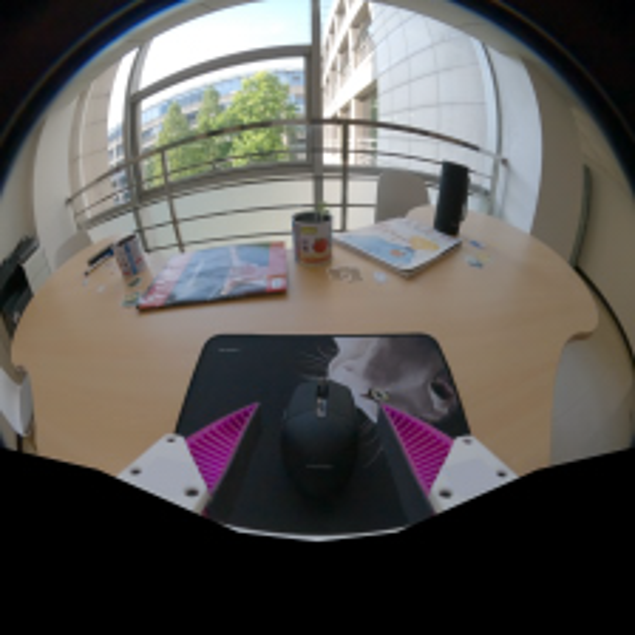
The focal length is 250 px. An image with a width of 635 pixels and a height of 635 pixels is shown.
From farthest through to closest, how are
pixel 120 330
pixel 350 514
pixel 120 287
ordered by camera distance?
pixel 120 287
pixel 120 330
pixel 350 514

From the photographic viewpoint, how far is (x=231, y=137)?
4.250ft

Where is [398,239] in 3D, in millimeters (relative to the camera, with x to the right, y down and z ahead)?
(181, -174, 520)

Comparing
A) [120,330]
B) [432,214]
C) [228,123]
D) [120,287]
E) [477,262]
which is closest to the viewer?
[120,330]

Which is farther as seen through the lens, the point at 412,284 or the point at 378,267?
the point at 378,267

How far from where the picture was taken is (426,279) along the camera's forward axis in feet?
1.355

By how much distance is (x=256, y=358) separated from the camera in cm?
27.9

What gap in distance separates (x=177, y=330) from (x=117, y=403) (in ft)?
0.473

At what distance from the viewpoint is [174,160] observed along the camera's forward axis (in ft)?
4.282

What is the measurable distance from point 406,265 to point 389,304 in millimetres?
118

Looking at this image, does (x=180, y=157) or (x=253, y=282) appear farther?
(x=180, y=157)

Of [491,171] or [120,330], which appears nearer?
[120,330]

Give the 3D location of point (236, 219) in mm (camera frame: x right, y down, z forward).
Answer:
(-609, -728, 1695)

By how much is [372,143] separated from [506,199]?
3.969 ft

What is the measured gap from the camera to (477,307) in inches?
13.84

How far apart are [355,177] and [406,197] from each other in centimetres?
48.7

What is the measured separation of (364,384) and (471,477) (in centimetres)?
18.6

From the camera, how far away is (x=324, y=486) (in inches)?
6.00

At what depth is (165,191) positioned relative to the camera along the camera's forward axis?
4.700 feet

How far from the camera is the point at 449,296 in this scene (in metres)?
0.374

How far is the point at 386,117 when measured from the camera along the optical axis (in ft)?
4.116

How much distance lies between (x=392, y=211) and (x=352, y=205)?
0.487 metres

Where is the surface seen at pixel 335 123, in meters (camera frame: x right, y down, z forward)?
(0.116, -1.250, 1.233)
